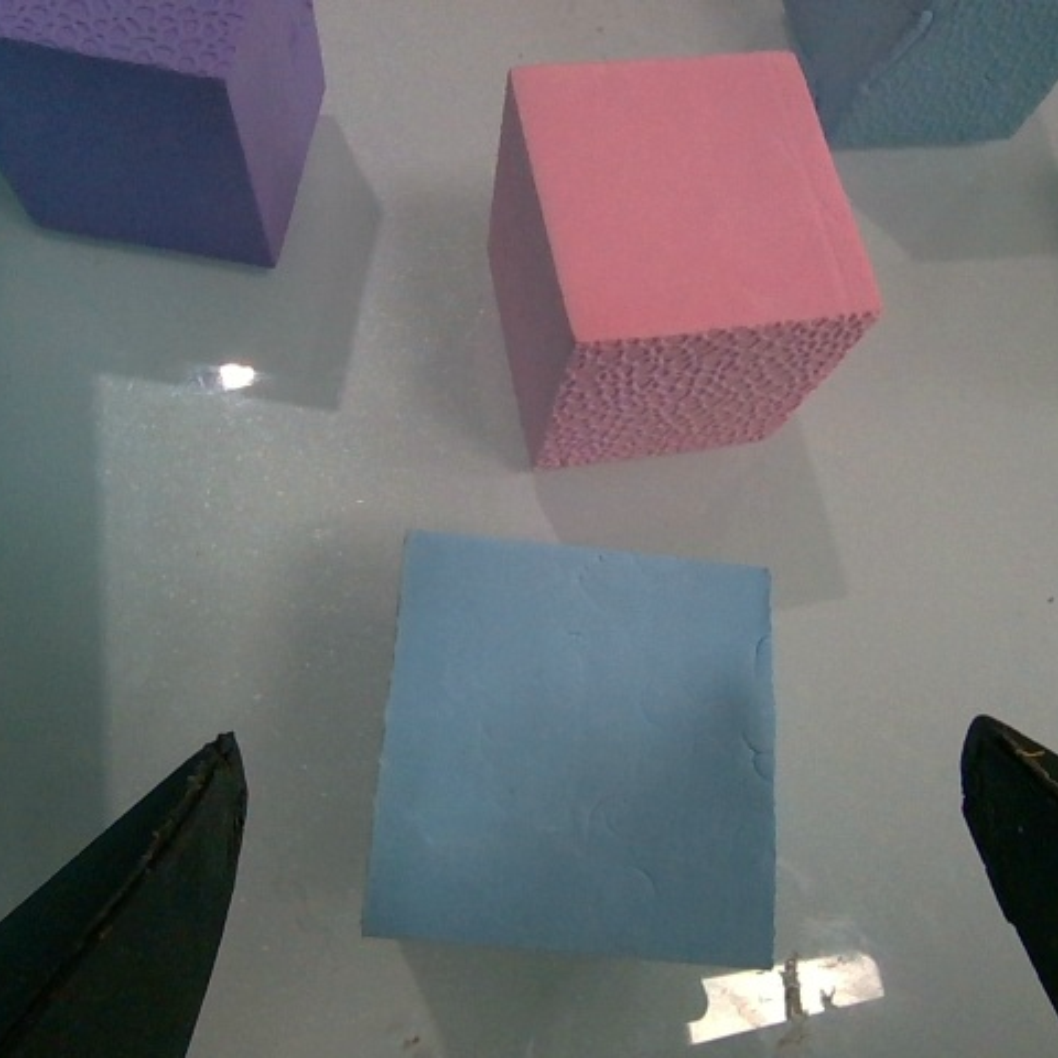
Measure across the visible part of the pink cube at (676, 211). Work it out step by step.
Actual span ≈ 8.1 cm
Endpoints: (657, 60), (707, 447)
Span in pixels = √((707 − 657)² + (447 − 60)²) = 390 px
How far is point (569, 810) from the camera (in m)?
0.125
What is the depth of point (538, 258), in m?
0.164
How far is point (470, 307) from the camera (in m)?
0.221
